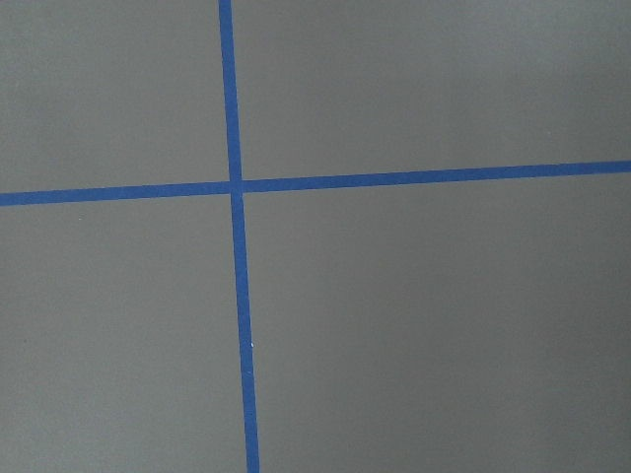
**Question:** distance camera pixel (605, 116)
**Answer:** I'd estimate 38.9 centimeters.

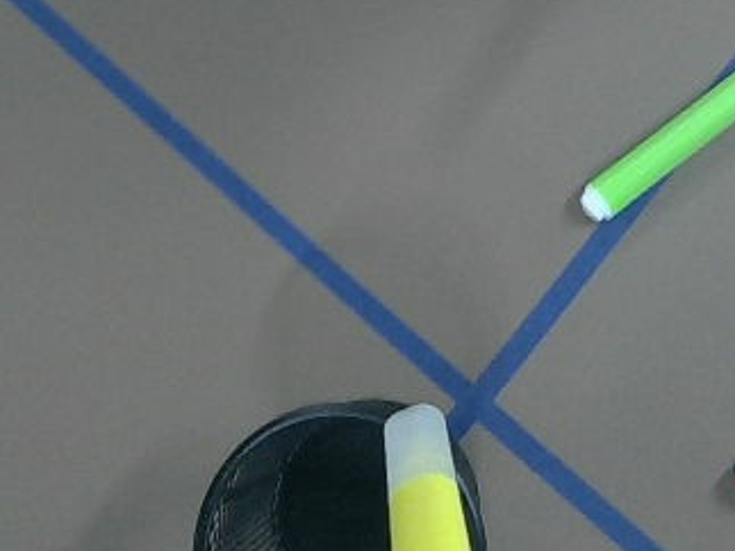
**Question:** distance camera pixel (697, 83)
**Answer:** I'd estimate 42.2 centimeters.

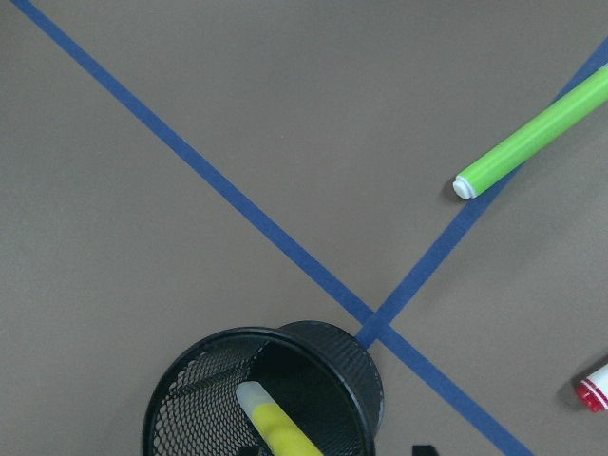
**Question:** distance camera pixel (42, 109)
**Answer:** I'd estimate 33.1 centimeters.

